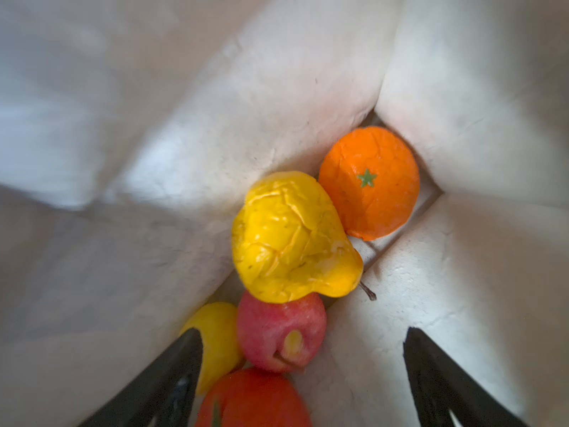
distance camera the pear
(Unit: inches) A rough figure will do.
4
